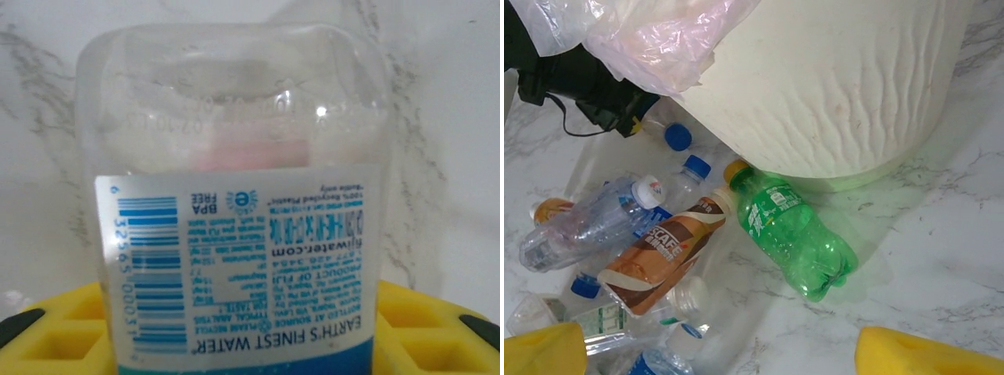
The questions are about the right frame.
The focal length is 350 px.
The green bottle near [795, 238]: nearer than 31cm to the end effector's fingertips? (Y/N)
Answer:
Y
